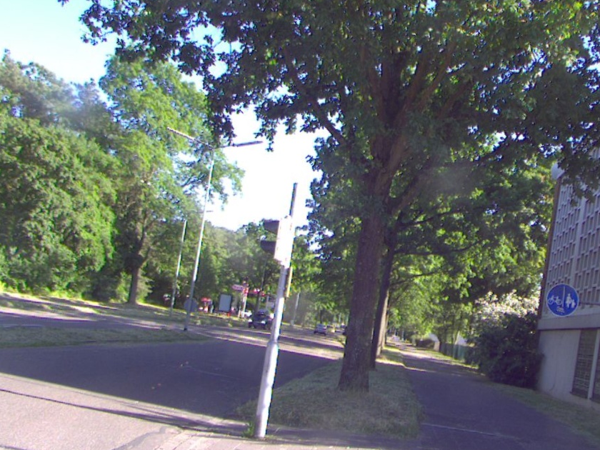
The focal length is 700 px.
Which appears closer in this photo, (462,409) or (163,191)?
(462,409)

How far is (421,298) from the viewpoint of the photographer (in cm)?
6483

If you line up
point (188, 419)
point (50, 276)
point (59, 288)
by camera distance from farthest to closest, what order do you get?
point (59, 288)
point (50, 276)
point (188, 419)

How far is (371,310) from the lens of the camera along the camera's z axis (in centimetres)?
1366

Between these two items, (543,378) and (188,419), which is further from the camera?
(543,378)

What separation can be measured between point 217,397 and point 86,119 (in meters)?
66.2

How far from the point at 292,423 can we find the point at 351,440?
4.19 ft

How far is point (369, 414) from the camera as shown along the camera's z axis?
1174cm

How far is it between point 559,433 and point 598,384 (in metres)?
8.74

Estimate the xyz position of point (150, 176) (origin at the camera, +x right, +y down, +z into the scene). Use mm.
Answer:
(-13147, -3980, 65927)

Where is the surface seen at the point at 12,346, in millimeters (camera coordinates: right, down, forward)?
(-6234, 2605, 16008)

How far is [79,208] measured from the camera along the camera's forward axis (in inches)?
2201

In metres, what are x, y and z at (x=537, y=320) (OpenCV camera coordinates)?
(11.28, 4.30, 32.26)

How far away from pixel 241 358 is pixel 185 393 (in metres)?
12.4

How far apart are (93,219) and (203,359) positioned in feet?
130

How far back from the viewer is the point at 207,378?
669 inches

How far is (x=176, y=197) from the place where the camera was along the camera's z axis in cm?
6662

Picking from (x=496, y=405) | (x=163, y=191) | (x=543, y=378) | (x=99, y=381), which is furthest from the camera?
(x=163, y=191)

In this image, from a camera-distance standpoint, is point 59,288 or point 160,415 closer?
point 160,415

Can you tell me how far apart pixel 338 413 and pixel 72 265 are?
49537mm

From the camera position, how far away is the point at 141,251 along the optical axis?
68349 mm

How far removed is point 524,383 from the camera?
30.0 m

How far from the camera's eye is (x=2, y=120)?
190 ft
